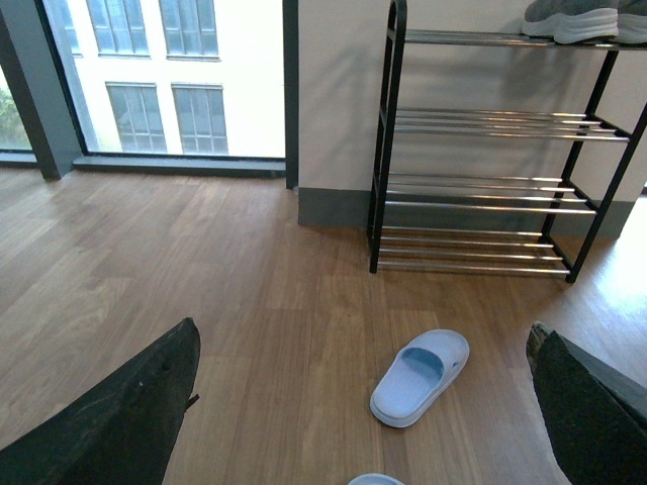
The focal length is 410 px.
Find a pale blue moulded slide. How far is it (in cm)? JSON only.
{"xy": [430, 363], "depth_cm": 71.3}
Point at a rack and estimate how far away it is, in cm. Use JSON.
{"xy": [400, 248], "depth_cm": 107.0}
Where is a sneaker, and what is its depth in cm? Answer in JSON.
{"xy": [567, 20], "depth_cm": 64.5}
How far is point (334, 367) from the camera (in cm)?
73.7
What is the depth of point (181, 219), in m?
1.207
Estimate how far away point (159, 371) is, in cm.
7.8
